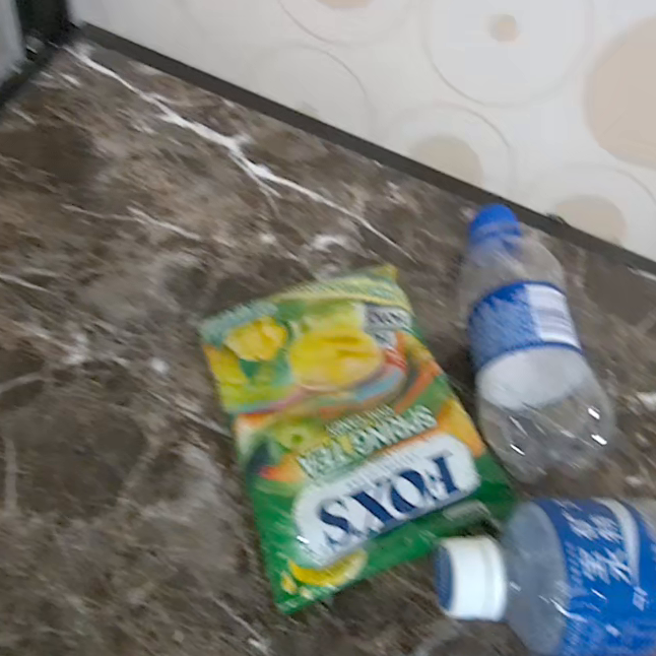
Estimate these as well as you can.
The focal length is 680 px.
how wide the packet near [366, 461] is, in inches? Just the number.

4.6

Please compare the blue label near [615, 567] and the packet near [366, 461] and say which is nearer to the camera.

blue label

